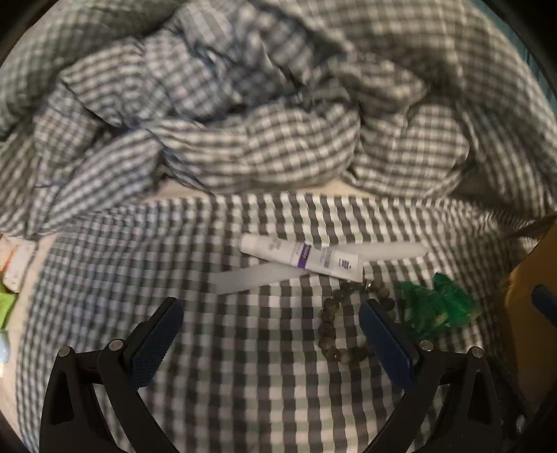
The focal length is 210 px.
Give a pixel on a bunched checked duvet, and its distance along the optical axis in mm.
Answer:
(279,115), 219 mm

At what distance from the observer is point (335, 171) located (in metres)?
0.248

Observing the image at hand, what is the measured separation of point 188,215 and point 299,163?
0.141 metres

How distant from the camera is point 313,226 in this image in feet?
0.751

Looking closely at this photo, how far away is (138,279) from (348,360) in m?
0.213

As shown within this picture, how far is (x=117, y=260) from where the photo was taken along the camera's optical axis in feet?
0.670

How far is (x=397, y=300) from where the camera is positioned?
0.175m

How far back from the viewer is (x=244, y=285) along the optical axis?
18.8 centimetres

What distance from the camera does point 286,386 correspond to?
13.5 centimetres

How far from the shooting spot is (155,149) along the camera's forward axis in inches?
8.48

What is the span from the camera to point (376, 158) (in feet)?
0.803

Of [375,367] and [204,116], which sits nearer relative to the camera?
[375,367]

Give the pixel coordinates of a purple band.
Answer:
(303,257)

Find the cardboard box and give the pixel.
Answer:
(533,275)

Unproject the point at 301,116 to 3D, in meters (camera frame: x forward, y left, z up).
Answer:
(0.217, -0.036, 0.140)

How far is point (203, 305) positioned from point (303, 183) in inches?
6.68

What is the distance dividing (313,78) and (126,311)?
30.0 cm

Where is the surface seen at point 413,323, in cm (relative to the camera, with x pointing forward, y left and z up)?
(15.8, -13.5, -8.0)

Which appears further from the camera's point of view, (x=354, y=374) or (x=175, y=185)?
(x=175, y=185)

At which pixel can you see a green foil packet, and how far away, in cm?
[435,308], 14.4 cm

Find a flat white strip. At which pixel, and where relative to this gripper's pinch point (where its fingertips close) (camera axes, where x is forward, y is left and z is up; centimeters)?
(258, 275), offset (6.3, 1.1, 0.1)
